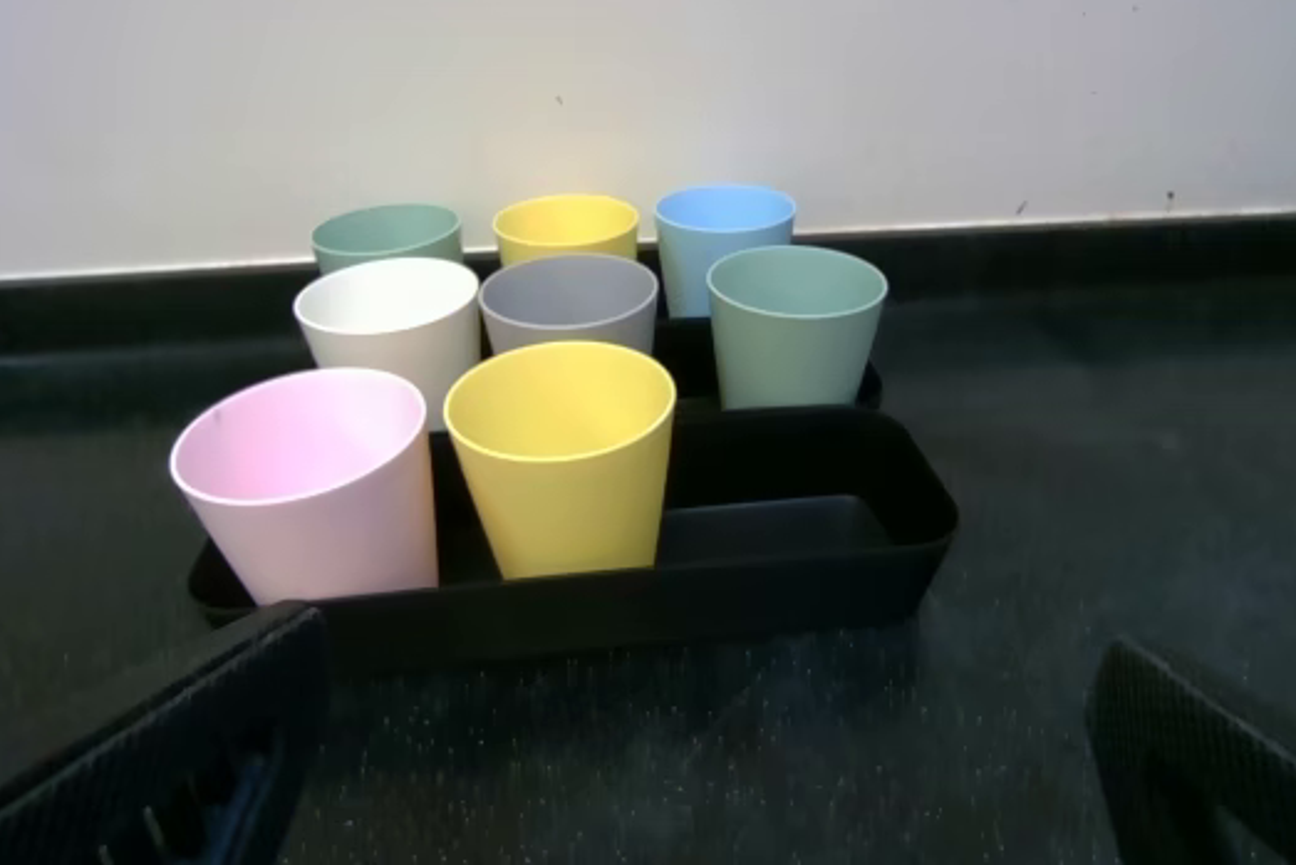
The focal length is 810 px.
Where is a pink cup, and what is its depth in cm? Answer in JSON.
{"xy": [298, 464], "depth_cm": 27.3}
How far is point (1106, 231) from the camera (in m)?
0.50
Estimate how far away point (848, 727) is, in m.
0.26
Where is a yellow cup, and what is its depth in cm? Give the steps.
Position in the image: (556, 410)
Edge pixels: (554, 342), (575, 572)
Size in the image = sqrt((575 - 554)^2 + (572 - 342)^2) = 231 px
Real size: about 8.2 cm
Distance from the camera = focal length * real size / size in the image = 810 * 8.2 / 231 = 28.8 cm
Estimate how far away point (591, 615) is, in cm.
26.7
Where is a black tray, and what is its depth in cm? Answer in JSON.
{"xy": [811, 509], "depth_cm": 34.1}
